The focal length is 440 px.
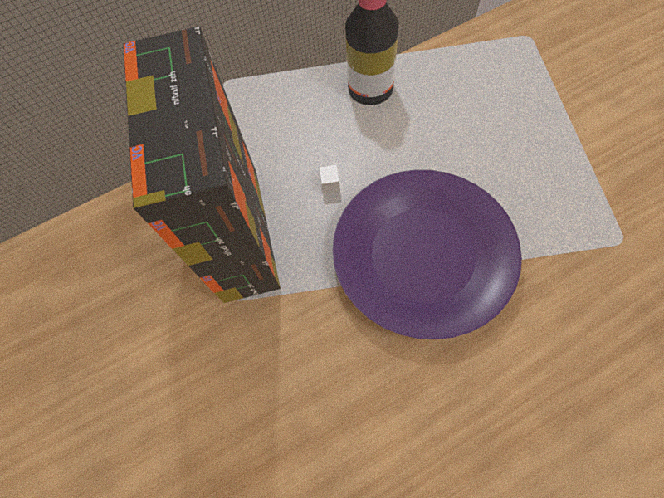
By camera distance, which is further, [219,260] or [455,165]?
[455,165]

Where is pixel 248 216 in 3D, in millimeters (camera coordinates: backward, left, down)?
(-359, 68, -27)

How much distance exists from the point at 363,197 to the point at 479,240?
13.4cm

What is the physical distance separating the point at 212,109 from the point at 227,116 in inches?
2.95

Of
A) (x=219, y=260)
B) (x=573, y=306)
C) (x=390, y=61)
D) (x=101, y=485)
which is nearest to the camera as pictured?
(x=219, y=260)

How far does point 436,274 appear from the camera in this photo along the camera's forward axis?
0.467 metres

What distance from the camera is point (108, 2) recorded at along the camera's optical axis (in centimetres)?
69.8

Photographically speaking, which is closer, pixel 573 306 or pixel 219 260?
pixel 219 260

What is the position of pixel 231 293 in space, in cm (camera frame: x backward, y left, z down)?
(-45.4, 10.3, 4.6)

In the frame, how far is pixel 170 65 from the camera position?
0.338 meters

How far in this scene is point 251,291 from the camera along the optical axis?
18.23 inches

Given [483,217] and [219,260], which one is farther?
[483,217]

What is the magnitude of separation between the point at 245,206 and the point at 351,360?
0.192 metres

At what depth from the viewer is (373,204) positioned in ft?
1.629

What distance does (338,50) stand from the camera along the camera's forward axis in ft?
3.345

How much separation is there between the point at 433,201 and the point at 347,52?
20.5cm

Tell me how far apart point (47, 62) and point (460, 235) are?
0.716m

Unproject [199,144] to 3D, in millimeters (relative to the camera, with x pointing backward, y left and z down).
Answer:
(-304, 91, -72)

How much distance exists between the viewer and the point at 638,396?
0.409 meters

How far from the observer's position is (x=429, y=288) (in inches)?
18.16

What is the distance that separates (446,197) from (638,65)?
0.332 metres

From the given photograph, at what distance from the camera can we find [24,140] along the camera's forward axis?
0.812m

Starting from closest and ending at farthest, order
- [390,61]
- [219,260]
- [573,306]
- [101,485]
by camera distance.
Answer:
[219,260]
[101,485]
[573,306]
[390,61]
